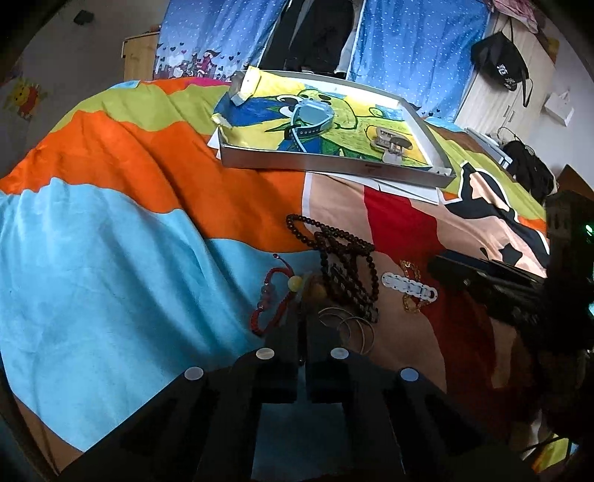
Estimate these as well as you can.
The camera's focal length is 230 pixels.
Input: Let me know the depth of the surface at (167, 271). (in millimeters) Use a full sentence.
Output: The surface at (167, 271) sits 135 millimeters from the camera.
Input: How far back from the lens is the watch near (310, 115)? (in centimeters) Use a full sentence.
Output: The depth of the watch near (310, 115) is 28.4 centimeters.
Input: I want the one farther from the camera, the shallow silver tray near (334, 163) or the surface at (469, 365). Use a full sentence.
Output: Comparing the surface at (469, 365) and the shallow silver tray near (334, 163), the more distant object is the shallow silver tray near (334, 163).
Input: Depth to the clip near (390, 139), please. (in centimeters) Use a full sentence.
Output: Seen from the camera, the clip near (390, 139) lies at a depth of 28.8 centimeters.
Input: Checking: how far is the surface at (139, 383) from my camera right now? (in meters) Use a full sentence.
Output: The distance between the lens and the surface at (139, 383) is 0.076 meters.
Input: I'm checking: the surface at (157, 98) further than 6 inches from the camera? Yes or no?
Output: yes
